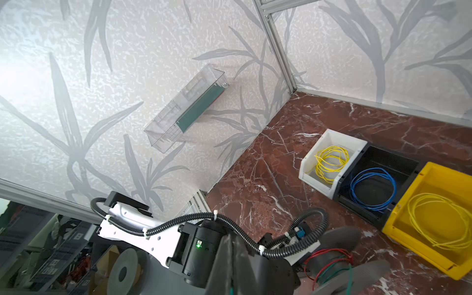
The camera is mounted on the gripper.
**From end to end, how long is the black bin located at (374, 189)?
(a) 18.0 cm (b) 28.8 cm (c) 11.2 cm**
a

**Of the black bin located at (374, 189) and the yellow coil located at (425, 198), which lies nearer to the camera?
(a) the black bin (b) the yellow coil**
b

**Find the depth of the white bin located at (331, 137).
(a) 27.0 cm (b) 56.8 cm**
b

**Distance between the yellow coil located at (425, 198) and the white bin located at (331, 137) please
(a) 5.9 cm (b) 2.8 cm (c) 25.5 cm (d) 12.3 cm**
c

